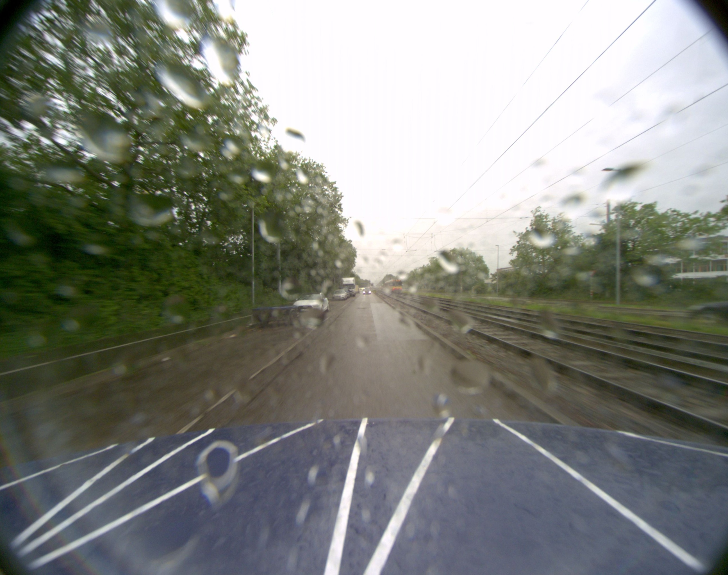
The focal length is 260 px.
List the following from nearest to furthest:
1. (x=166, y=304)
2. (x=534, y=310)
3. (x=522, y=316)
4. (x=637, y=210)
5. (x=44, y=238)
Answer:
(x=44, y=238) → (x=166, y=304) → (x=522, y=316) → (x=534, y=310) → (x=637, y=210)

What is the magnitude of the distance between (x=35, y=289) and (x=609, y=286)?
43.4 m

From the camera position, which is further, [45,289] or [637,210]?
[637,210]

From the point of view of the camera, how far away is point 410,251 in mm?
28935

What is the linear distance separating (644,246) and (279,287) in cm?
3595

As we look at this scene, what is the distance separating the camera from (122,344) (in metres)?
8.42

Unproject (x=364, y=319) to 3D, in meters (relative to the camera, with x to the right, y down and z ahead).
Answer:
(-0.04, 1.53, 13.48)

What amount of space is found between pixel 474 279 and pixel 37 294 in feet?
266

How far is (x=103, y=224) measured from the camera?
9.20 meters

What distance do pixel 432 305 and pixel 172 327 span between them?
59.2ft

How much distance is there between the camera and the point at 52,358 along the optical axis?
6533 mm

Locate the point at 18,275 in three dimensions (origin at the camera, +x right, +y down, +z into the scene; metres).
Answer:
(-8.76, -0.39, 6.46)

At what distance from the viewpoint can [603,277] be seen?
29.7m

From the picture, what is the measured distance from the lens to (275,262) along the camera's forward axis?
27.0m

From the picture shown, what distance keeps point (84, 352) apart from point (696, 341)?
17.1 m

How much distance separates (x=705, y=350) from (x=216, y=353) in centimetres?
1234

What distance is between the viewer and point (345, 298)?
3430cm

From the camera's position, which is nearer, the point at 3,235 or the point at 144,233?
the point at 3,235

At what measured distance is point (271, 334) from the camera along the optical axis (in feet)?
32.7

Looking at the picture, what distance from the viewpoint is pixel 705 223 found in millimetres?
24166

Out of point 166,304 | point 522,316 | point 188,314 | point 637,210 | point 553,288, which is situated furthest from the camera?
point 553,288

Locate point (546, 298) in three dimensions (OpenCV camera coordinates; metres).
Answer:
(27.01, 1.12, 38.17)

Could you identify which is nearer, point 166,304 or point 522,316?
point 166,304
